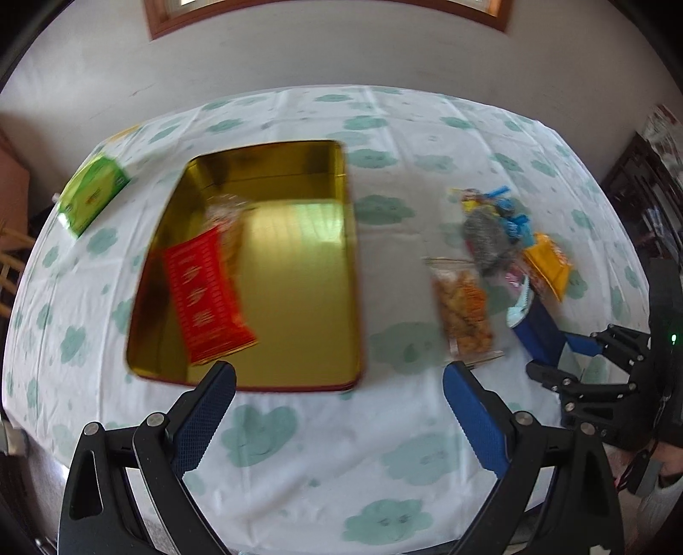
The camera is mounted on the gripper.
Operator: Depth reading at point (x=505, y=100)?
Robot: 0.876 metres.
Operator: i need the depth for point (x=295, y=167)
Robot: About 0.269 metres.
Operator: What's the distance to point (x=468, y=144) from the camera position?
Robot: I'd say 0.336 metres.
Operator: What's the depth to point (x=302, y=383)?
Robot: I'd estimate 0.189 metres.
Operator: I want to know how far point (x=261, y=253) is from the camera.
Robot: Approximately 0.237 metres.
Operator: does point (x=394, y=99) sit closer to the lens than point (x=246, y=280) does
Robot: No
